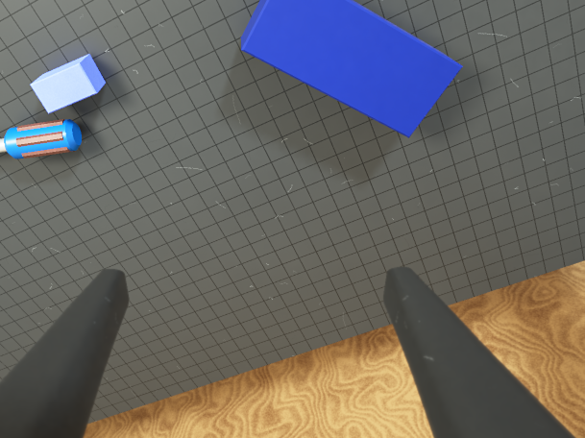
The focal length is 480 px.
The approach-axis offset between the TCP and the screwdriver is 18 cm.
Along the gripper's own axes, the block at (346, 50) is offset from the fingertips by 5 cm to the right, 2 cm up and 17 cm forward.
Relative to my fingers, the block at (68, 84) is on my left.
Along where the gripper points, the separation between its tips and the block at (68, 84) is 18 cm.
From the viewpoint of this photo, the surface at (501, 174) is 33 cm away.
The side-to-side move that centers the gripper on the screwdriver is 14 cm to the left.
